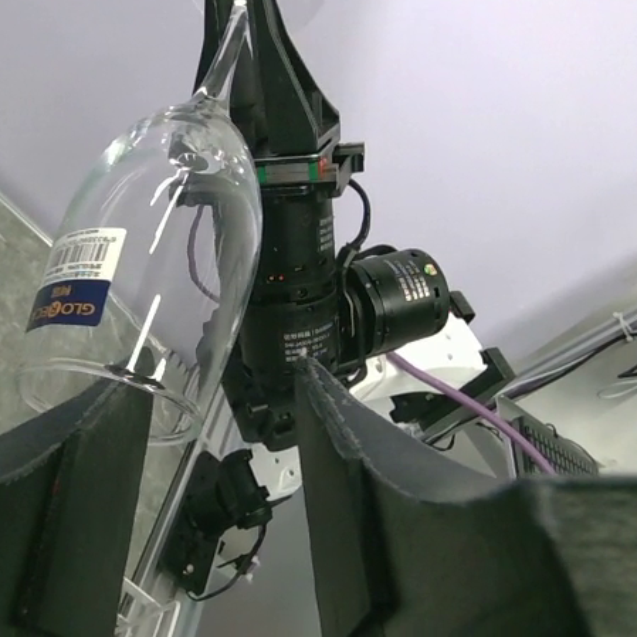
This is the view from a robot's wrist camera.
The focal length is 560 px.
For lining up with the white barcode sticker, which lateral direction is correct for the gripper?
left
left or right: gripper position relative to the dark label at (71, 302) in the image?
right
